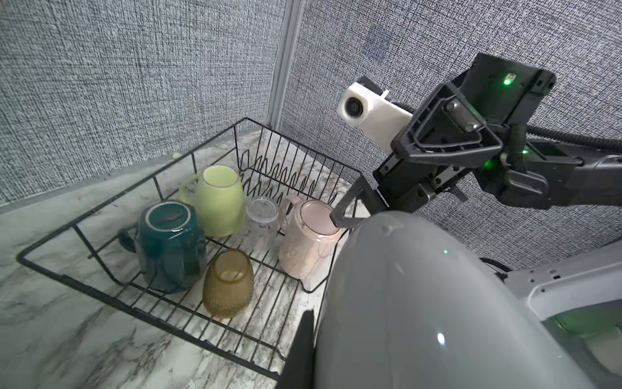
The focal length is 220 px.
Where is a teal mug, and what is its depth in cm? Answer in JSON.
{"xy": [167, 239], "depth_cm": 25.7}
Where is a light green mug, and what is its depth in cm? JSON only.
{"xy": [217, 201], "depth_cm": 35.0}
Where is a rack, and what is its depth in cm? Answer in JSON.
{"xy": [282, 168], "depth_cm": 64.2}
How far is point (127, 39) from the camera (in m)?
0.40
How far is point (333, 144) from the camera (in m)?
0.78
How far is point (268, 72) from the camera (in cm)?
72.9
